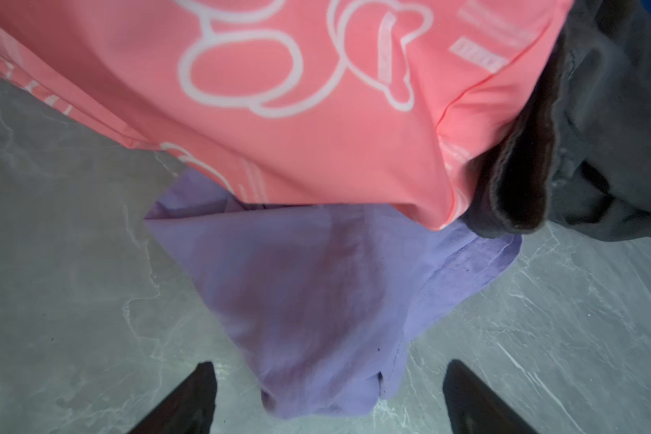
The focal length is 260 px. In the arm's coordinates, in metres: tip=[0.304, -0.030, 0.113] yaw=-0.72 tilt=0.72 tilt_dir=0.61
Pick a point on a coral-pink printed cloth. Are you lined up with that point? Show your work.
Coral-pink printed cloth: pixel (338, 63)
Where the gripper would land if it went straight down: (312, 348)
Error right in the picture: about -0.007 m (as if seen from straight overhead; perspective puts the point's pixel right of the landing spot)
Error up in the picture: about 0.087 m
Picture right, in the arm's axes = (cos(yaw), sin(yaw)) = (cos(-0.72), sin(-0.72)) = (0.752, -0.659)
Picture up, in the arm's axes = (-sin(yaw), cos(yaw)) = (0.659, 0.752)
Move = error right * picture right + error up * picture up = -0.007 * (0.752, -0.659) + 0.087 * (0.659, 0.752) = (0.052, 0.070) m
Target = tip + move = (0.304, -0.030) + (0.052, 0.070) = (0.356, 0.040) m
Length of the move = sqrt(0.052^2 + 0.070^2) = 0.087 m
Lined up (within 0.02 m)? 0.087 >= 0.02, so no
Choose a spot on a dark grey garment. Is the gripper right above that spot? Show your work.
Dark grey garment: pixel (604, 161)
Where the gripper would land if it went straight down: (312, 348)
Error right in the picture: about 0.264 m
Error up in the picture: about 0.134 m
Picture right, in the arm's axes = (cos(yaw), sin(yaw)) = (cos(-0.72), sin(-0.72)) = (0.752, -0.659)
Picture up, in the arm's axes = (-sin(yaw), cos(yaw)) = (0.659, 0.752)
Move = error right * picture right + error up * picture up = 0.264 * (0.752, -0.659) + 0.134 * (0.659, 0.752) = (0.287, -0.073) m
Target = tip + move = (0.304, -0.030) + (0.287, -0.073) = (0.591, -0.103) m
Length of the move = sqrt(0.287^2 + (-0.073)^2) = 0.296 m
Lined up (within 0.02 m)? 0.296 >= 0.02, so no
